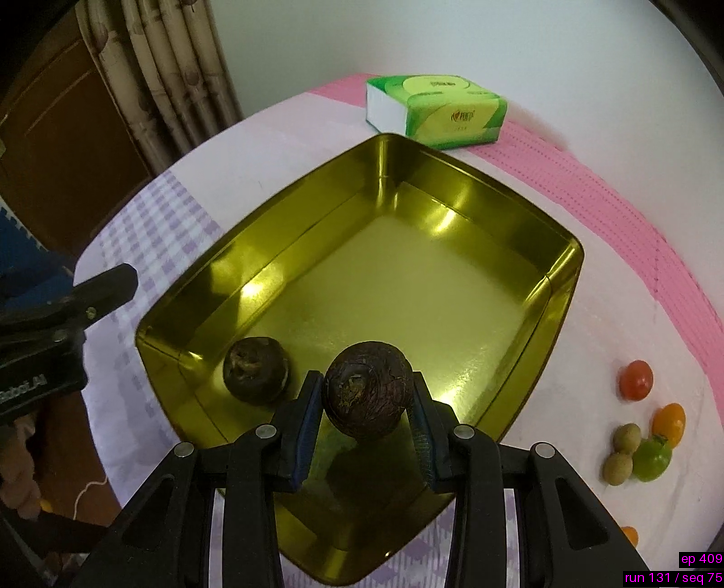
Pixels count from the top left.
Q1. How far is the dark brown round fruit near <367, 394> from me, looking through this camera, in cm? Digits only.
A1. 10.1

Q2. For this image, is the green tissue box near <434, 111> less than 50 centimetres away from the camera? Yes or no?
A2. yes

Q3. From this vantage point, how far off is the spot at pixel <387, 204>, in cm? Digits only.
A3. 21.6

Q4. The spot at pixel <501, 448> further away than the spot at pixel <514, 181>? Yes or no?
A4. no

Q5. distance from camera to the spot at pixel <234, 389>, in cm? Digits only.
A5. 13.8

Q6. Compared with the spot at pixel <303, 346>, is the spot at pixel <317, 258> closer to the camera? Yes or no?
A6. no

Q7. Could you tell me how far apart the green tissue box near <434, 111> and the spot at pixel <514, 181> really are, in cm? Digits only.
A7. 10.8

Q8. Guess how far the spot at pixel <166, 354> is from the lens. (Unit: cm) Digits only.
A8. 14.9

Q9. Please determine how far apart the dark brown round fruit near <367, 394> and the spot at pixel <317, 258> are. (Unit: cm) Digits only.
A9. 12.1

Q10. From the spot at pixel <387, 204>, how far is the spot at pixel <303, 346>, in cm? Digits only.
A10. 13.1

